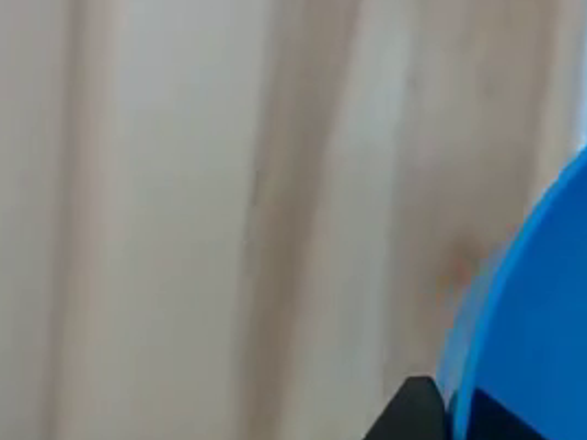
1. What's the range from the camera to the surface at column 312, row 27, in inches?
8.7 inches
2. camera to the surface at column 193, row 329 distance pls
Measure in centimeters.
22.8 centimeters
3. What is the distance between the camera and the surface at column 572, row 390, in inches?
5.0 inches
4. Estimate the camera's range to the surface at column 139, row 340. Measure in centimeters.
22.9 centimeters
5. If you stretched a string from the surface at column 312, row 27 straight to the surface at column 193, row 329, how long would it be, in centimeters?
10.0 centimeters
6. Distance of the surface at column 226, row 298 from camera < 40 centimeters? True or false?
true
